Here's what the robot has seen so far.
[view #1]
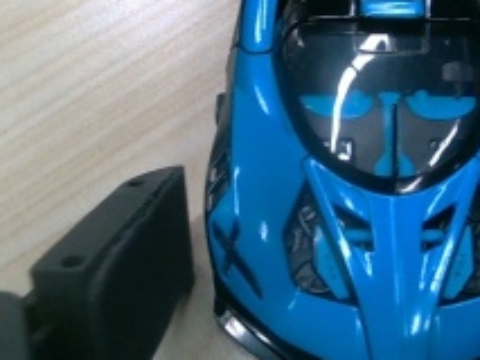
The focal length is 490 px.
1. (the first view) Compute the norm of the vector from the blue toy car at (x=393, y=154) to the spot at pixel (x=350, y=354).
0.032 metres
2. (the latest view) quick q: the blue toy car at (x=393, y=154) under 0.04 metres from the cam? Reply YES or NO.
NO
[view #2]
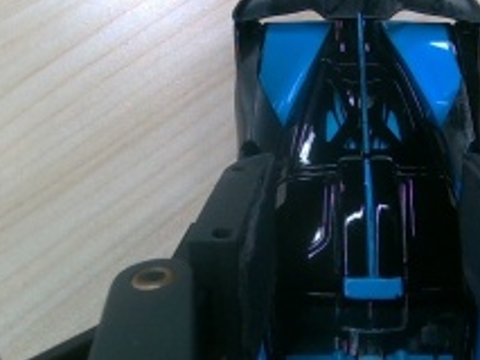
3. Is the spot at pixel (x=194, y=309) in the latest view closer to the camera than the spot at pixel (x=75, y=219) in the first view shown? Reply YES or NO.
YES
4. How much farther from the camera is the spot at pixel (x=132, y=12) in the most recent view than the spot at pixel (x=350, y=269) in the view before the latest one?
0.114 metres
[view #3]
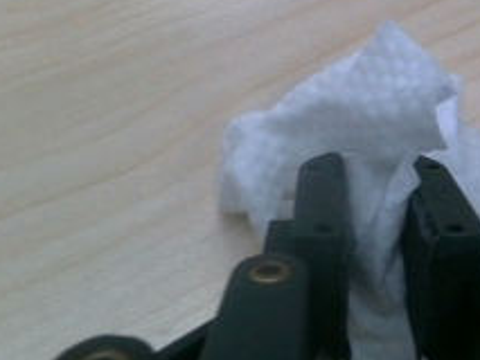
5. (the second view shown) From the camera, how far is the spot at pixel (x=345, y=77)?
0.109 metres
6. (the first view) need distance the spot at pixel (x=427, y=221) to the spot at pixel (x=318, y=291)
0.020 metres
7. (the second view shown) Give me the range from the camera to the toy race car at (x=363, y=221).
0.090 metres
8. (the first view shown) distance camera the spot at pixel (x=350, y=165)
0.079 metres
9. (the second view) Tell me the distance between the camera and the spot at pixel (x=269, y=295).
0.086 metres
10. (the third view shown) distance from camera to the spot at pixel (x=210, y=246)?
0.120 metres
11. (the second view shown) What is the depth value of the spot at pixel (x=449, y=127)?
0.102 metres
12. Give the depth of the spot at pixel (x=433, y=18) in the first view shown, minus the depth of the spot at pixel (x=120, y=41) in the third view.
-0.065 metres
